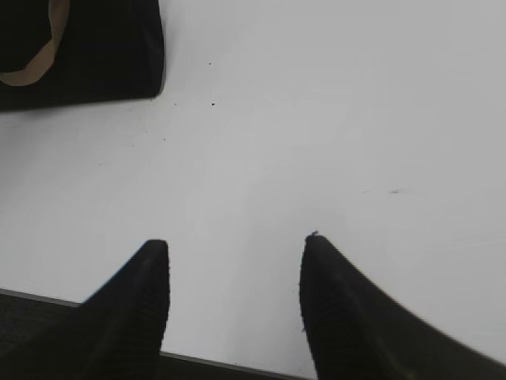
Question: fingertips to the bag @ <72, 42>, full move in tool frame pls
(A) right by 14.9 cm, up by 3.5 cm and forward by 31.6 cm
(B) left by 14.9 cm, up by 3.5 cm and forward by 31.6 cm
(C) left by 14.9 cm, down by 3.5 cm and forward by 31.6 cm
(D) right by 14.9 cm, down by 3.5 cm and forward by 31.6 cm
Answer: B

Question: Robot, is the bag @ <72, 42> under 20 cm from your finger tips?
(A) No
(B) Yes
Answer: A

